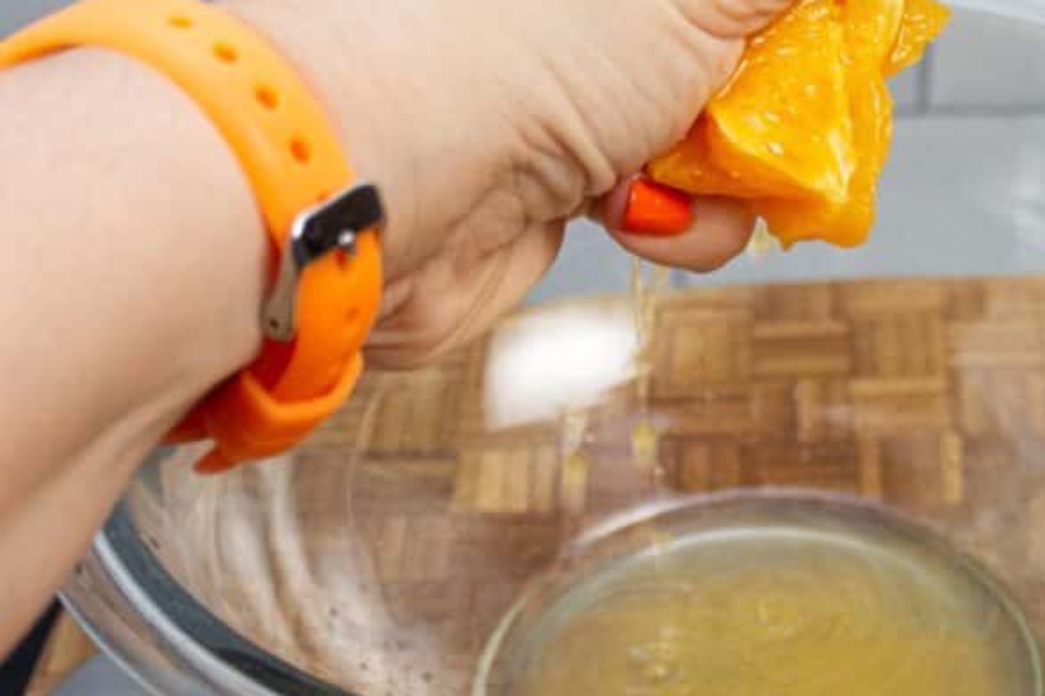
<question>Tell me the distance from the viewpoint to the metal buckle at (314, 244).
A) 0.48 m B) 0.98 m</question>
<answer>A) 0.48 m</answer>
